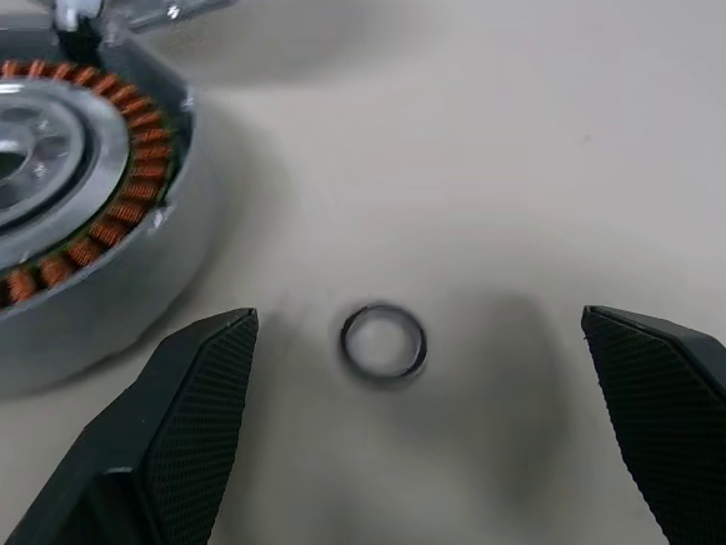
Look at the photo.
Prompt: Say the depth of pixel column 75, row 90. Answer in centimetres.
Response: 11.8 centimetres

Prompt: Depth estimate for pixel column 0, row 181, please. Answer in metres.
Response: 0.102 metres

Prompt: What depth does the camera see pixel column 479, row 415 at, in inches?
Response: 4.0 inches

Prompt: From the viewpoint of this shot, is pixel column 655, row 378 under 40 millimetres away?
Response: No

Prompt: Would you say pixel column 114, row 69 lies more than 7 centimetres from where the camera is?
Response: Yes

